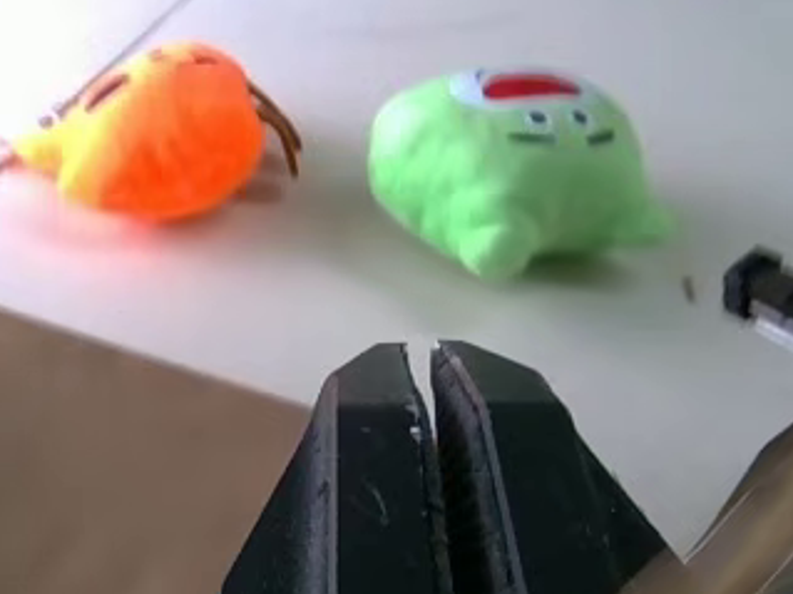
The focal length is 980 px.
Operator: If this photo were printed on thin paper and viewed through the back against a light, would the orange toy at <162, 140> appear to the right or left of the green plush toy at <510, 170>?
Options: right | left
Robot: right
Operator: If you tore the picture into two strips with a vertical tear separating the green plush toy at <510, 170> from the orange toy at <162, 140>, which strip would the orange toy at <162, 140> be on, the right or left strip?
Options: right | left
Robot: left
